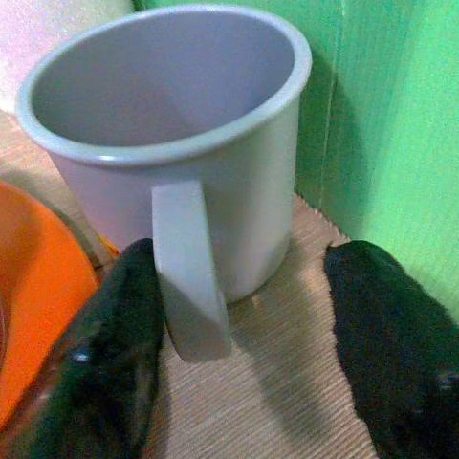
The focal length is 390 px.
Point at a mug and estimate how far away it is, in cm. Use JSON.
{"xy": [201, 96], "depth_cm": 15.7}
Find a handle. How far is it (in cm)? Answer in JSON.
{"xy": [195, 305], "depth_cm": 8.1}
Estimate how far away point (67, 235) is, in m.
0.170
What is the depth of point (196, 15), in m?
0.134
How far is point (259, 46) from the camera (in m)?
0.130
